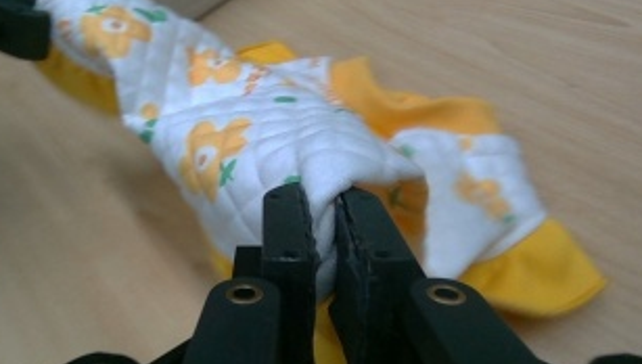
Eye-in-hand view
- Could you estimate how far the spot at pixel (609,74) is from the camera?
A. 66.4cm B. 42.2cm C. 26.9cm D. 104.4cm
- C
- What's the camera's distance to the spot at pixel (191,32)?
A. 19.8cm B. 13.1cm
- A
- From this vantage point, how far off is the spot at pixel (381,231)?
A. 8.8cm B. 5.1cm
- A
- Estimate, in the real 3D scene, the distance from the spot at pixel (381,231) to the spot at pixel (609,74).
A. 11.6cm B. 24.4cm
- B
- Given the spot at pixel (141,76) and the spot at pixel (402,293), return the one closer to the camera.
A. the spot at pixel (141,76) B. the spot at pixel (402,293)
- B
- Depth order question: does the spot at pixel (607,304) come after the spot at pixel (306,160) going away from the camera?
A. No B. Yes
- B
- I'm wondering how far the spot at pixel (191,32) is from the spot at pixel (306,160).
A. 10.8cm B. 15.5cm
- A
